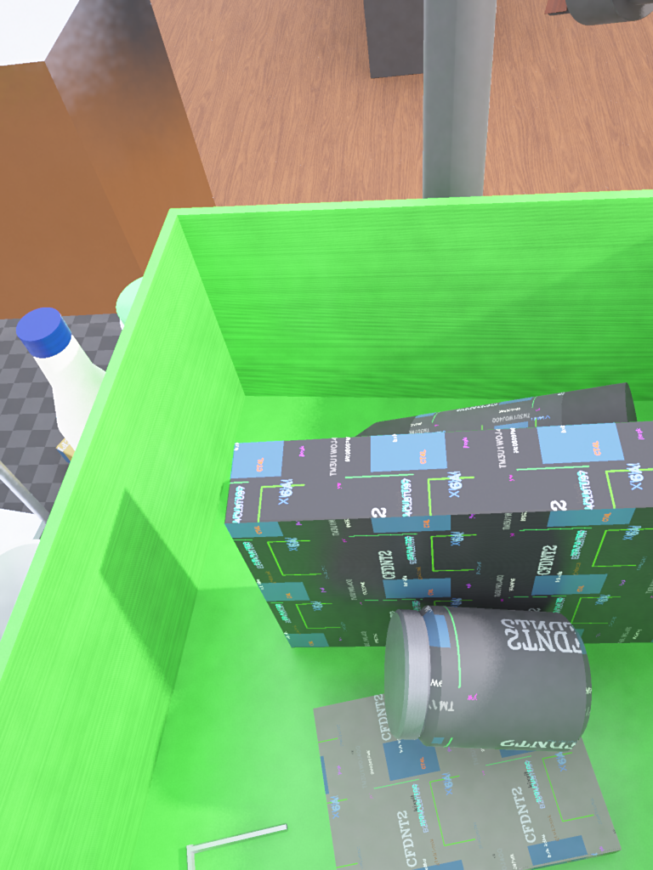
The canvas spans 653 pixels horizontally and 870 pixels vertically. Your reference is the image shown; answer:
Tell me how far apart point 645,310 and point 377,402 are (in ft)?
0.799

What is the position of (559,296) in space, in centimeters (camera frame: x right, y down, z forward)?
(17.9, -10.7, 54.6)

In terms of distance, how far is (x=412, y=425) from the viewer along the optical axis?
0.533 metres

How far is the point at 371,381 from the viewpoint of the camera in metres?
0.660

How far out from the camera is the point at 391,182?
2309 millimetres

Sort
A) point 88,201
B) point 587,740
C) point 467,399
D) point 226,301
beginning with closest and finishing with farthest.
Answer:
point 587,740, point 226,301, point 467,399, point 88,201

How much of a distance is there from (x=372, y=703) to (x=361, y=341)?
11.58 inches

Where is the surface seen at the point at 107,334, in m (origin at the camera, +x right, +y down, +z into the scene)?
(-0.242, -0.111, 0.788)

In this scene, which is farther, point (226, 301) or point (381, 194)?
point (381, 194)

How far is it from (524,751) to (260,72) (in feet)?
9.574

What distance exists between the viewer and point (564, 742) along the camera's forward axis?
416 millimetres

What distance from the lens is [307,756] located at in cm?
50.2

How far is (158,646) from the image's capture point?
513 mm

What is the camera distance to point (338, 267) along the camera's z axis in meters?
0.550

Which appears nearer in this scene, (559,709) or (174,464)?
(559,709)

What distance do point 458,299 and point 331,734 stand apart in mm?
337

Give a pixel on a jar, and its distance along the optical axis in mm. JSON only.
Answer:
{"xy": [486, 679], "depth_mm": 406}

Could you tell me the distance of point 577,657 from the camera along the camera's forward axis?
0.416 meters
